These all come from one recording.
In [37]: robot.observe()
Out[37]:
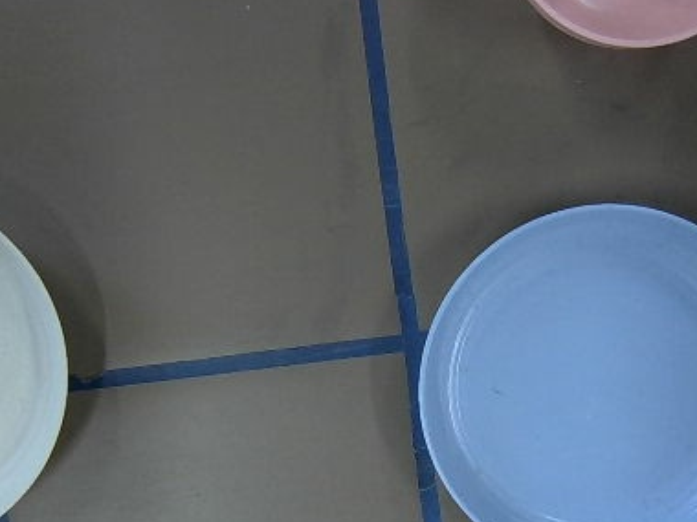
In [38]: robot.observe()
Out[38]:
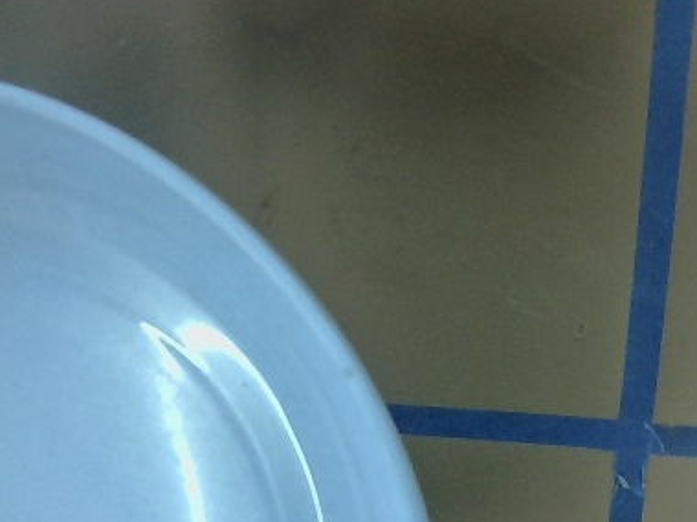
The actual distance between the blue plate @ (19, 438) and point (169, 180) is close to 65 millimetres.
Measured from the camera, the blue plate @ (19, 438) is 178 millimetres away.
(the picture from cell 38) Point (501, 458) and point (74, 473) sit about 134 millimetres from each other.
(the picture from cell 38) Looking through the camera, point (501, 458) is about 259 millimetres away.
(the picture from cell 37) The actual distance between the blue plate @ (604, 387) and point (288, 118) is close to 232 millimetres.
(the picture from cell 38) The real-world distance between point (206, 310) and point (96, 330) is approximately 23 millimetres.
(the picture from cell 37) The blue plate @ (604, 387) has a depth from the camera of 469 millimetres.
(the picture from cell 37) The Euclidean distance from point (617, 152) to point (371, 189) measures 139 millimetres.
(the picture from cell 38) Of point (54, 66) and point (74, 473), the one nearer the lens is point (74, 473).
